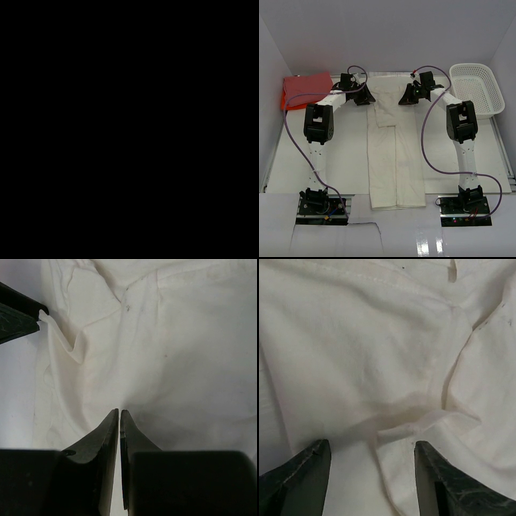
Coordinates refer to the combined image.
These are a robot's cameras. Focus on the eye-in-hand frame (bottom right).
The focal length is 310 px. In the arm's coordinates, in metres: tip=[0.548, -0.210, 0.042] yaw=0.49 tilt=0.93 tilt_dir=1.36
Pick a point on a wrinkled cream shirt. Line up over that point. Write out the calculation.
Wrinkled cream shirt: at (373, 338)
Where the gripper would land: (356, 441)
Offset right in the image: about 0.004 m
Offset up in the image: about 0.051 m
Image right, in the arm's axes = (cos(yaw), sin(yaw)) = (cos(0.49), sin(0.49)) = (0.882, 0.471)
Image up, in the arm's axes = (-sin(yaw), cos(yaw)) = (-0.471, 0.882)
Move = offset right * image right + offset up * image up = 0.004 * (0.882, 0.471) + 0.051 * (-0.471, 0.882) = (-0.020, 0.047) m
Goal = tip + move = (0.548, -0.210) + (-0.020, 0.047) = (0.528, -0.163) m
Length of the move = sqrt((-0.020)^2 + 0.047^2) = 0.051 m
Lined up before the move (within 0.02 m)? 0.051 >= 0.02, so no
